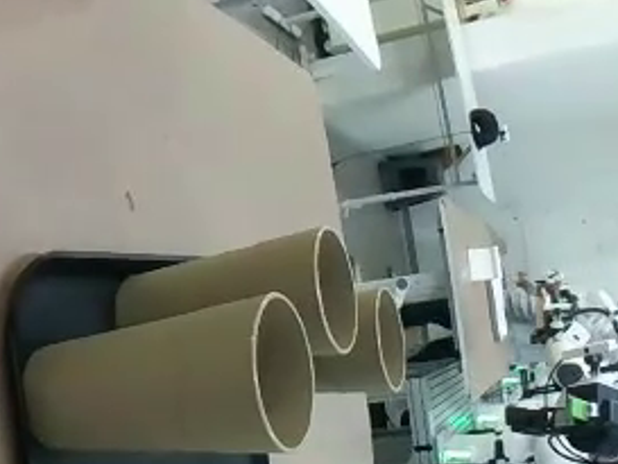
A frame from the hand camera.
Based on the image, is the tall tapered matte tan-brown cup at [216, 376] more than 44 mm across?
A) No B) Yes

B

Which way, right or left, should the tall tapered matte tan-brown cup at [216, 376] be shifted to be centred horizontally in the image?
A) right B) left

A

